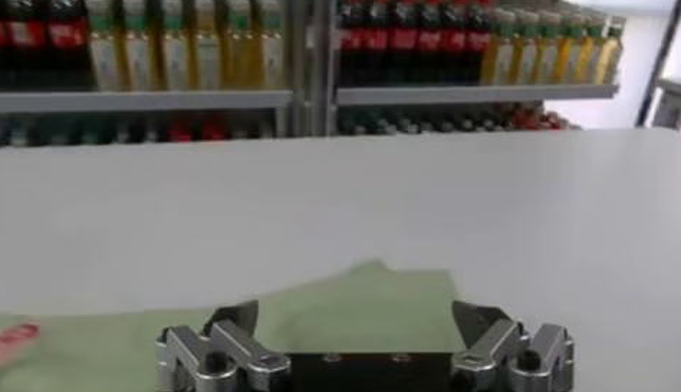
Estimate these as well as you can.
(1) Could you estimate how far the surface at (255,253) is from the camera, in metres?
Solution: approx. 0.382 metres
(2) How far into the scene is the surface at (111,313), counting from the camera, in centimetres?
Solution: approx. 30.5 centimetres
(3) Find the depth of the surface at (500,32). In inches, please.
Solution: approx. 49.1 inches
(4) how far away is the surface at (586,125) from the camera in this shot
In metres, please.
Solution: approx. 1.960 metres
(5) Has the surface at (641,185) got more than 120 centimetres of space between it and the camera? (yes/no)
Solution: no
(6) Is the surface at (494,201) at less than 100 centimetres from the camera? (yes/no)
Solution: yes
